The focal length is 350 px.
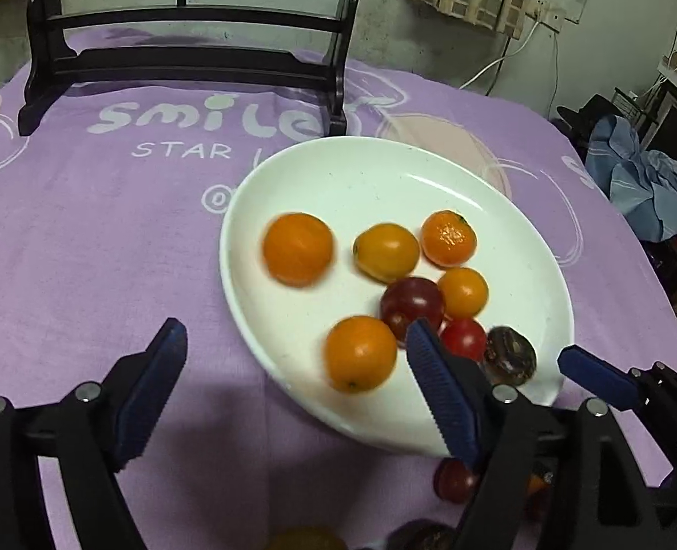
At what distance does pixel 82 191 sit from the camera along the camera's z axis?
0.685 ft

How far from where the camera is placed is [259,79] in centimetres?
32.3

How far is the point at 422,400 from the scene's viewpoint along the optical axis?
18.9 centimetres

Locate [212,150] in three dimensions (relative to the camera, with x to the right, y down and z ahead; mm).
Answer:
(-104, -103, 266)

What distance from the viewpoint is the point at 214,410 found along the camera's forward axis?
16.1 cm

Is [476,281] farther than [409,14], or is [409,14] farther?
[409,14]

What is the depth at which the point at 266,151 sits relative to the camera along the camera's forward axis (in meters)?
0.283

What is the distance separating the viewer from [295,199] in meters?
0.248

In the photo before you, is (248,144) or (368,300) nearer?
(368,300)

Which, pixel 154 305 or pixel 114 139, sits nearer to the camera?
pixel 154 305

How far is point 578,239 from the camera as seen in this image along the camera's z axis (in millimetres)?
323

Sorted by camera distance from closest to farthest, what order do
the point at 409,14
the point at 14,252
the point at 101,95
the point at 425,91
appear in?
1. the point at 14,252
2. the point at 101,95
3. the point at 425,91
4. the point at 409,14

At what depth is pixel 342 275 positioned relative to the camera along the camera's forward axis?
0.229 metres

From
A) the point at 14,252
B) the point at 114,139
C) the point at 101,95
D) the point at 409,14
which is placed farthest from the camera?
the point at 409,14

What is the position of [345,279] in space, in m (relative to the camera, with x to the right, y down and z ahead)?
(0.004, 0.003, 0.228)

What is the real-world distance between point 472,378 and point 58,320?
208 millimetres

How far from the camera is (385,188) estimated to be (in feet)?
0.939

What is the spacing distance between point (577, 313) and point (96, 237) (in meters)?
0.388

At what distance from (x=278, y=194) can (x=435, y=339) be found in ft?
0.554

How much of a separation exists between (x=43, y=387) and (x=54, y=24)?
1.202 feet

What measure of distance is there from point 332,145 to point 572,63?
4.075ft

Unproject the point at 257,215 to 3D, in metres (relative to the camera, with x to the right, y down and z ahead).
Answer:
(-0.052, -0.038, 0.220)

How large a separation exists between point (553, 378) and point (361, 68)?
0.449m
